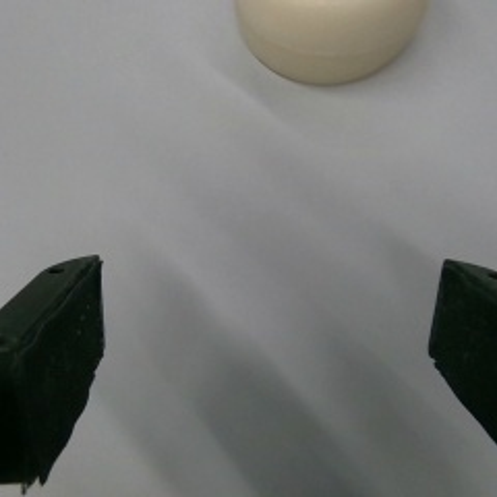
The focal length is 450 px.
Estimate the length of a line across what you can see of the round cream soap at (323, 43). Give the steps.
Real size ≈ 5.7 cm
Endpoints: (245, 43), (411, 43)
Size in the image = 411 - 245 = 166 px
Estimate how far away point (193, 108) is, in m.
0.160
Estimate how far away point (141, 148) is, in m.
0.156
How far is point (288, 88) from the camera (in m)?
0.159
